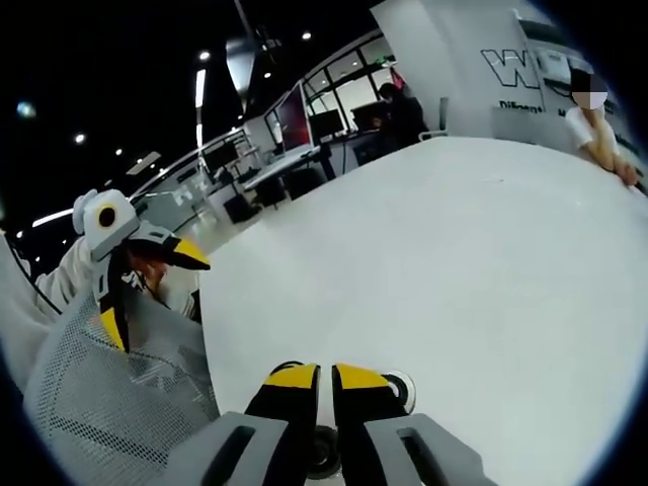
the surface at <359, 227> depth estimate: 33.9 cm
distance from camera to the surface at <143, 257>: 20.5 cm
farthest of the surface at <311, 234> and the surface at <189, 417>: the surface at <311, 234>
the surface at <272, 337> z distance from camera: 21.5 cm
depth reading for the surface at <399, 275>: 22.3 cm
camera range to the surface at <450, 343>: 14.1 cm
